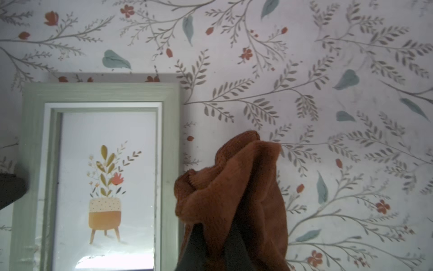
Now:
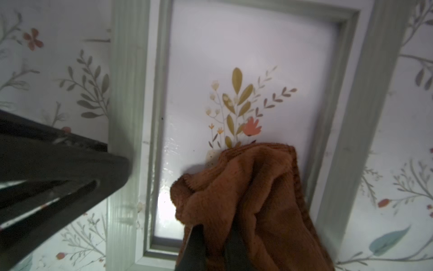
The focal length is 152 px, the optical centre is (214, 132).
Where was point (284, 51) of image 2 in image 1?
[129, 131]
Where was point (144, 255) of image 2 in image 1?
out of view
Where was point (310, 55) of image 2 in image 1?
[145, 130]
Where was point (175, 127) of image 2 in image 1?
[65, 189]
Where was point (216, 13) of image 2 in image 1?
[86, 118]
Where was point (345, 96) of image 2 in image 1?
[172, 149]
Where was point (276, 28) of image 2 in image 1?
[122, 120]
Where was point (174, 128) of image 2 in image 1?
[65, 190]
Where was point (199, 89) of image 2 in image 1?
[80, 162]
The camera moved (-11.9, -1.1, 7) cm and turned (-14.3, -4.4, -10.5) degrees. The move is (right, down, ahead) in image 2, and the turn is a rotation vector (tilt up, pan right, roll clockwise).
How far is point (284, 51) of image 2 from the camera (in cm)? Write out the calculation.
Match in image 1: (129, 131)
Lens distortion: small, but non-square pixels can throw off triangulation
Depth by eye ≈ 9.5 cm
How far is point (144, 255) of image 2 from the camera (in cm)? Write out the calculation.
Match in image 1: out of view, so can't triangulate
Depth by eye ≈ 12.0 cm
